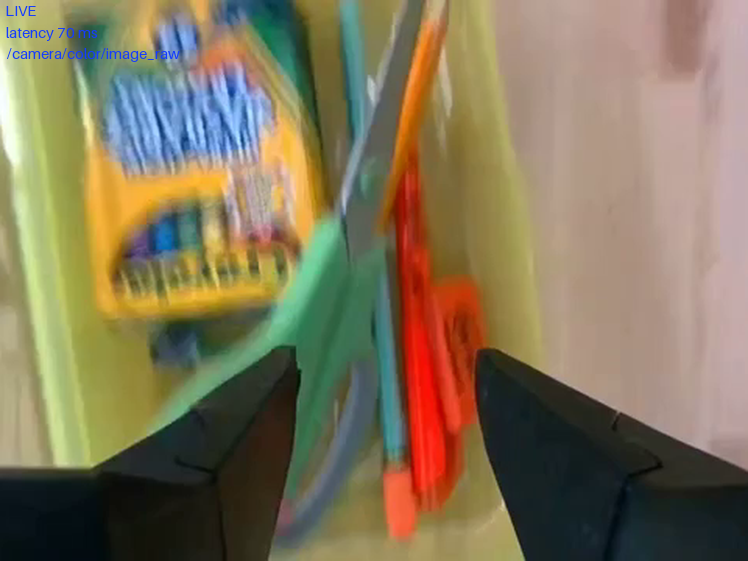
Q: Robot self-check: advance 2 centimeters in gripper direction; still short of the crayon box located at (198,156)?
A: Yes.
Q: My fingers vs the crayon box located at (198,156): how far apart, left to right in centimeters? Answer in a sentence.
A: Lining my fingers up with the crayon box located at (198,156) takes a sideways move of 5.4 centimeters left.
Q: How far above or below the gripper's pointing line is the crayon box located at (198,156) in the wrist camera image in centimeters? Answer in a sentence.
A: To line the gripper up with the crayon box located at (198,156) in its own frame, it must move 4.0 centimeters up.
